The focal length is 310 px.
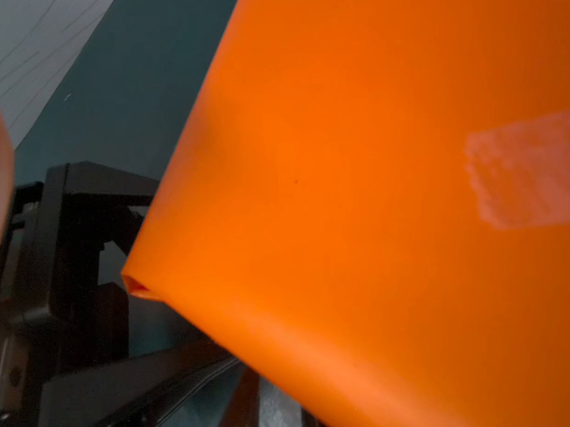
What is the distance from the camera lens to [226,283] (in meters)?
0.085

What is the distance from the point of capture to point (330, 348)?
2.69 inches

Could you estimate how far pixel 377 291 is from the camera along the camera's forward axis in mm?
67

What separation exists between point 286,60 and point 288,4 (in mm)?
23

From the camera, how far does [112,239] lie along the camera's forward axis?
0.556 feet

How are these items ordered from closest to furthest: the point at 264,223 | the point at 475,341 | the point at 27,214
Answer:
the point at 475,341, the point at 264,223, the point at 27,214

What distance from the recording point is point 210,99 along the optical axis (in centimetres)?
11.4

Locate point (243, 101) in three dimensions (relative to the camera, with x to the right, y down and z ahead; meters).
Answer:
(-0.014, -0.036, 0.104)

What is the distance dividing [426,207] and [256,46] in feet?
0.264

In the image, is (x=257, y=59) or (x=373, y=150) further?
(x=257, y=59)

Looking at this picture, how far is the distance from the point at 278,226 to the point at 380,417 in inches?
1.74

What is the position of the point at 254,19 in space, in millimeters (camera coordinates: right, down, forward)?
(-12, -68, 115)

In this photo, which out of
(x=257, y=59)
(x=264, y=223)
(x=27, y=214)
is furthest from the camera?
(x=27, y=214)

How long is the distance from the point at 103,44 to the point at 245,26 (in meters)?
0.401

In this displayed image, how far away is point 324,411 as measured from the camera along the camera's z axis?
0.230ft

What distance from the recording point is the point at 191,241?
0.315ft

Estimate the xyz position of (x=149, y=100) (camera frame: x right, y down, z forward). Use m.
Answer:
(-0.133, -0.105, 0.298)

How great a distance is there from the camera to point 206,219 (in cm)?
9.6

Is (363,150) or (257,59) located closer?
(363,150)

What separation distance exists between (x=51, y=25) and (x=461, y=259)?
0.587 m

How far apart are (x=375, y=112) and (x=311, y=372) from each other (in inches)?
2.36

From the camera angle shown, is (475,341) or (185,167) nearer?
(475,341)

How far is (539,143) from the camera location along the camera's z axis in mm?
59
